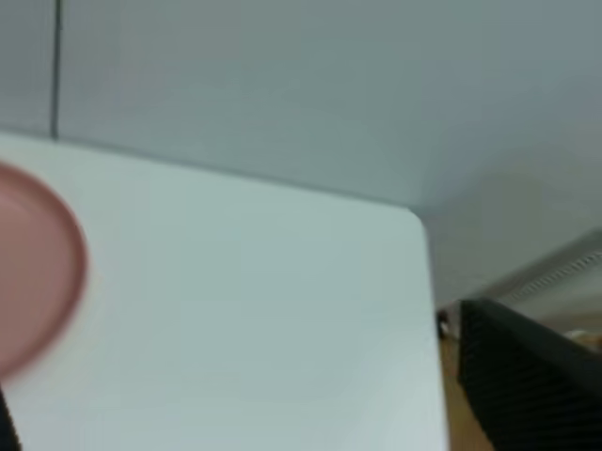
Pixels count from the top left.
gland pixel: Gland not visible.
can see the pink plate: Y.
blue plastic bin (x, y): No blue plastic bin visible.
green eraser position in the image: No green eraser in view.
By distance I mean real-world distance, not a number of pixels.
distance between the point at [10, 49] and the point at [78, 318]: 0.21 meters.
